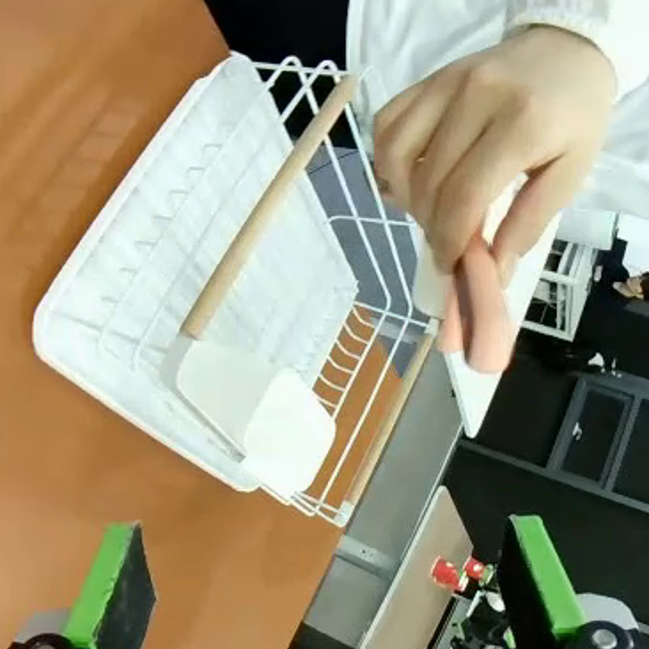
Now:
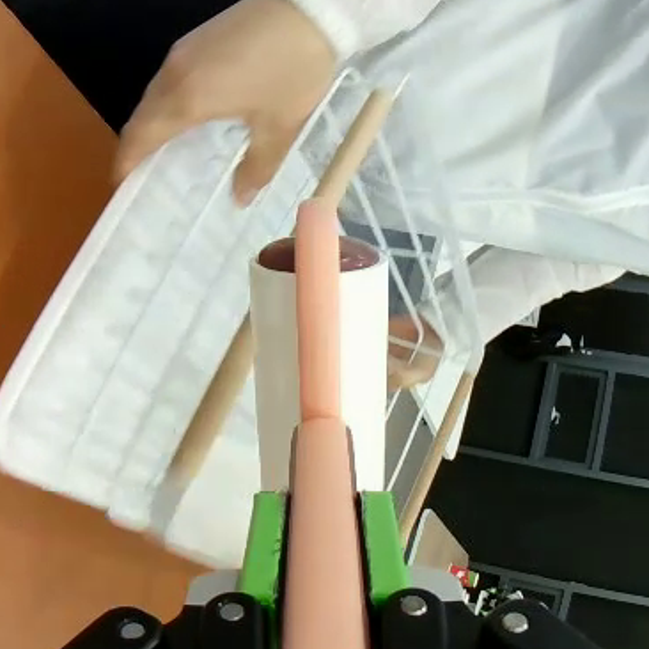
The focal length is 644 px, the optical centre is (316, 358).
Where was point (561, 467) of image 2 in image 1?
[575, 482]
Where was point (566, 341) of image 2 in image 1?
[599, 360]
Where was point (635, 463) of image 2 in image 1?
[647, 489]
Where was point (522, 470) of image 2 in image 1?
[537, 479]
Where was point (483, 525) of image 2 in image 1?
[491, 526]
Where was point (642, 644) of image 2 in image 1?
out of view
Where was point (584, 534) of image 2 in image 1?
[587, 550]
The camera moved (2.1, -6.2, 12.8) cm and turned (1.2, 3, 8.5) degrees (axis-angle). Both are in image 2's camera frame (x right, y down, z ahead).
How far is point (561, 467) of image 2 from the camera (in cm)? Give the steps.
Match in image 1: (575, 482)
Lens distortion: too large to triangulate
Estimated depth ≈ 452.3 cm
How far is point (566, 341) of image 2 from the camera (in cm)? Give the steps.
Match in image 1: (599, 360)
Lens distortion: too large to triangulate
Estimated depth ≈ 462.9 cm
